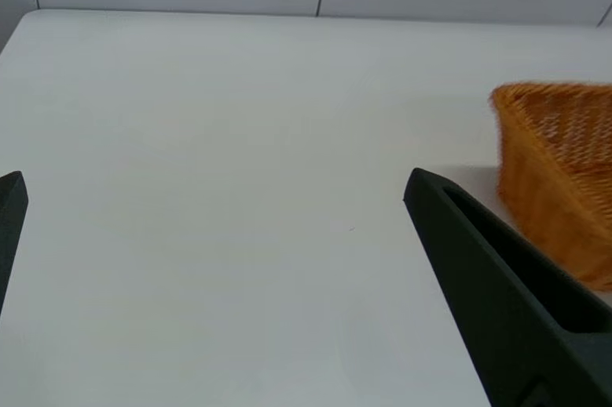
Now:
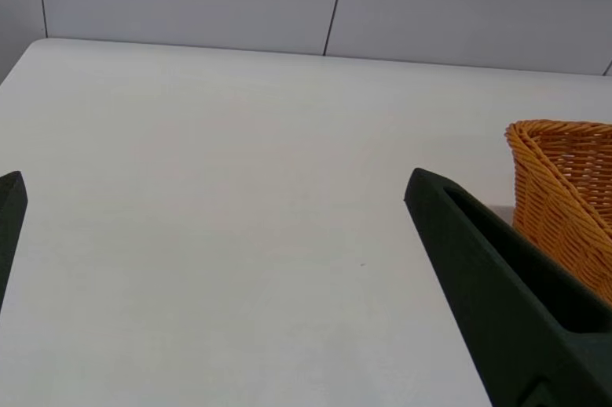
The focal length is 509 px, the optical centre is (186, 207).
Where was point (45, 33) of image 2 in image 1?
[37, 3]
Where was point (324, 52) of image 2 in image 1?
[317, 11]
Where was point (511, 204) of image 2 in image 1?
[494, 165]
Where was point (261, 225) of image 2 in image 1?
[254, 195]
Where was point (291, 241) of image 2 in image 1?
[283, 210]
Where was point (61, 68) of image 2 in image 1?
[54, 42]
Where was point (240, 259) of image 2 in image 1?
[234, 230]
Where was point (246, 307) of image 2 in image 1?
[240, 276]
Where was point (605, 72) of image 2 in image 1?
[600, 21]
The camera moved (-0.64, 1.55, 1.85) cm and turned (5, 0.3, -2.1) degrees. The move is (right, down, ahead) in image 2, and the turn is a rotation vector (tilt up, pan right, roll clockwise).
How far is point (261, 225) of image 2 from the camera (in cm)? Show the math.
In image 1: (254, 195)
Lens distortion: small
Corrected for the turn = (254, 195) rotated by (-5, -0.3, 2.1) degrees = (251, 242)
Disparity in y = 242 - 225 = 17 px
Pixels from centre = 242 - 207 = 35 px
Depth = (focal length × move down - pixels from centre × move ahead) / disparity = (509 × 1.55 - 35 × 1.85) / 17 = (788.95 - 64.75) / 17 = 724.2 / 17 = 42.6 cm
